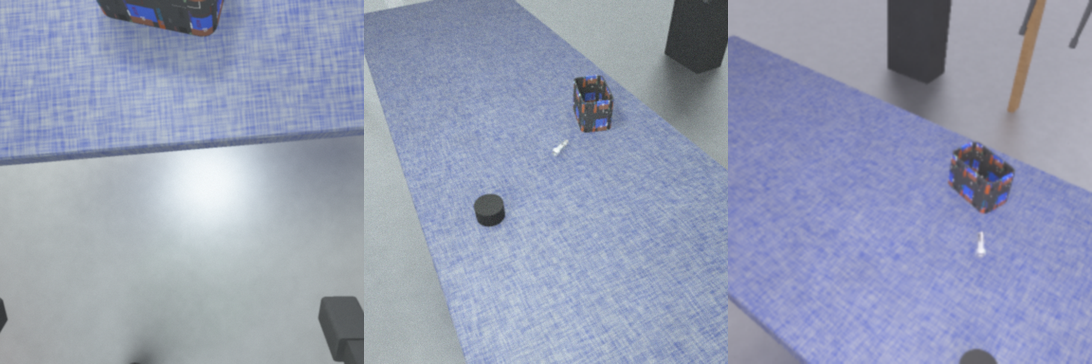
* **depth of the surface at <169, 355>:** 110.9 cm.
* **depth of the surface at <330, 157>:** 111.5 cm.
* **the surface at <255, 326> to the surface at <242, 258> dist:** 18.9 cm.
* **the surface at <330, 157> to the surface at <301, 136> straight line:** 85.3 cm.
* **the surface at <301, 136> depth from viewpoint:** 32.8 cm.
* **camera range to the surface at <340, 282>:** 107.7 cm.
